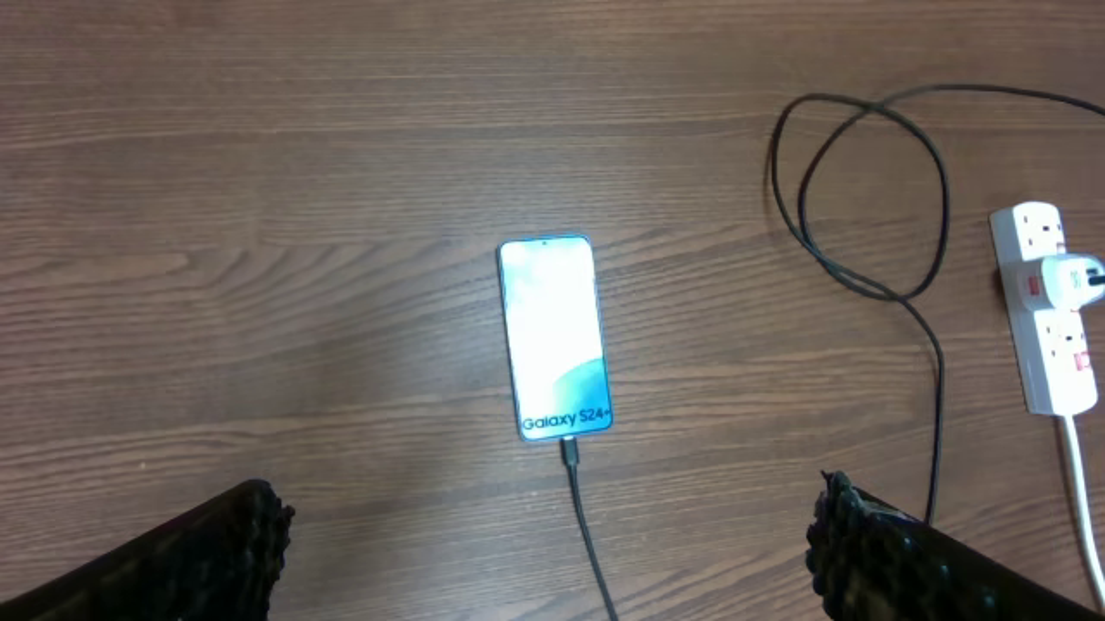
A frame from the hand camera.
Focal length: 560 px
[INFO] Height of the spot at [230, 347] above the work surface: 0 inches
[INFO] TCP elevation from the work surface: 14 inches
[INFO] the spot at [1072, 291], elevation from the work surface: 2 inches
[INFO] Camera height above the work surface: 17 inches
